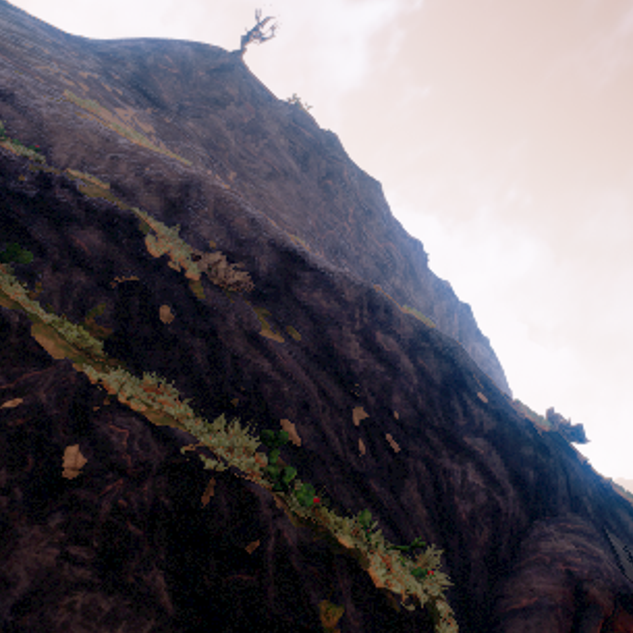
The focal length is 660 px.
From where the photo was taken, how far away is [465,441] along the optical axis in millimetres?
12899

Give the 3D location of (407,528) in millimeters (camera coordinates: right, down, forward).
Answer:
(1396, 3160, 9680)

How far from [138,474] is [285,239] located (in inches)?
447

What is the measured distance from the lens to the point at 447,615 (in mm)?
6522

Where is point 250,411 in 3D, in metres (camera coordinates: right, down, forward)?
(-0.85, 1.36, 9.60)

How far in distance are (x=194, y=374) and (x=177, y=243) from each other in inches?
146

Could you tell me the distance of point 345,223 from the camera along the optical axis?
3808 centimetres

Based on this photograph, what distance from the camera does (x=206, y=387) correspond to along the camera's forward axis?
374 inches

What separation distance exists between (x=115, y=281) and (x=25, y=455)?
479 cm

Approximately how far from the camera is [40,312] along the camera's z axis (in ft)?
26.1

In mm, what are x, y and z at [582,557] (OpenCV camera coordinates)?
(4931, 4480, 11496)

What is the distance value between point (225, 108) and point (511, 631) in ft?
105

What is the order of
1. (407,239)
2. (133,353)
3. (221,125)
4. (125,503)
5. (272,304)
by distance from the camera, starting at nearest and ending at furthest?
(125,503), (133,353), (272,304), (221,125), (407,239)

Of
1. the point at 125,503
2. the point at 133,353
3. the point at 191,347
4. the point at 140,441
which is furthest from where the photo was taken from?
the point at 191,347

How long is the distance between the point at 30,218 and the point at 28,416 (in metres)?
5.08

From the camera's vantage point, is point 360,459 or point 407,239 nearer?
point 360,459

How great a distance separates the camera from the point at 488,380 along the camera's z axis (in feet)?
54.7

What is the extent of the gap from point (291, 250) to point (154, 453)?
10603 millimetres

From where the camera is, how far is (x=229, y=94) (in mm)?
37938

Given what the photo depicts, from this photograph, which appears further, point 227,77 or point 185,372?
point 227,77

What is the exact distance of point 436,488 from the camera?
1124cm

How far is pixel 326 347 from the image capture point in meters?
13.6

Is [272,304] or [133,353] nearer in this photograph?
[133,353]
